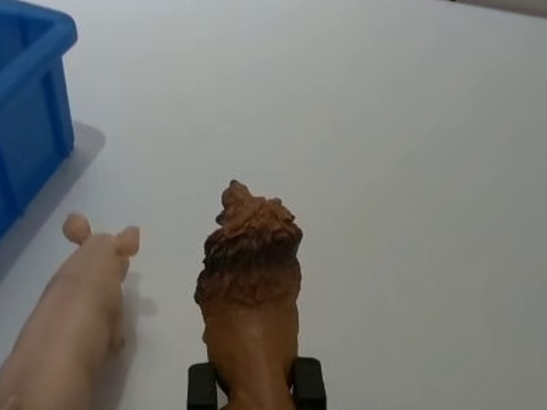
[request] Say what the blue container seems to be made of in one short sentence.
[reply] It seems to be made of plastic.
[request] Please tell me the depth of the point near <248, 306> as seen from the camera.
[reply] 0.162 metres
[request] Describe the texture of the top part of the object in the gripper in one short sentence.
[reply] It has a rough, shaggy texture like tufts of fur.
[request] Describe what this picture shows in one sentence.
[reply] A black gripper holds a brown toy animal with a shaggy mane above a white surface, with a pinkish toy pig and part of a blue bin on the left.
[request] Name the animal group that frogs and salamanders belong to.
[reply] Amphibians
